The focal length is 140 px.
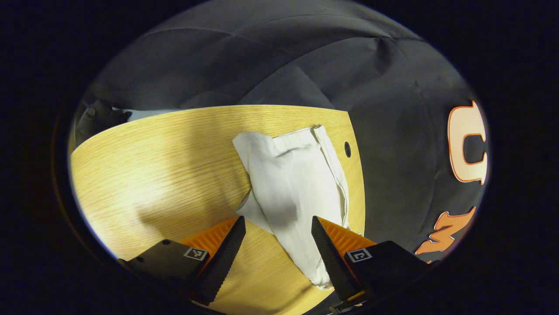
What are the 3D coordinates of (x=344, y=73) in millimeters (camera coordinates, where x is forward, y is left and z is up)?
(370, -232, 351)

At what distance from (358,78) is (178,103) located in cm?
74.8

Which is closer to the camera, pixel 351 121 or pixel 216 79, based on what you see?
pixel 216 79

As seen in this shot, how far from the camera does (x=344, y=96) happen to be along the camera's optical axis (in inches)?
17.89

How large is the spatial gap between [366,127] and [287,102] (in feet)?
1.128

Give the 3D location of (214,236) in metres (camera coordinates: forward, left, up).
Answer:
(0.091, 0.054, -0.072)

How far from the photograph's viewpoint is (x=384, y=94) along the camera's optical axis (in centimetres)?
34.6

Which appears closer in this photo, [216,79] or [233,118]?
[233,118]

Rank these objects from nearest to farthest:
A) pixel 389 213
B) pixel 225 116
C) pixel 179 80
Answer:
pixel 225 116 → pixel 179 80 → pixel 389 213

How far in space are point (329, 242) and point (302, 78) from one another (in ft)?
1.751

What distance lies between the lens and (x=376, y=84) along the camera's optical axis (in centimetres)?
33.9

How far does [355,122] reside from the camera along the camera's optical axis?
502mm

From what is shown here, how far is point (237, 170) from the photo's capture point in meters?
0.147

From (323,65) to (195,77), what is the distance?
0.448 metres

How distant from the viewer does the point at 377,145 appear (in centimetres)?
46.1

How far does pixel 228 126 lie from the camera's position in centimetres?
14.4

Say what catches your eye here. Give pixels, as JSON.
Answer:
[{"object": "table", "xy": [153, 175]}]

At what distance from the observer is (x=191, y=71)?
0.298m
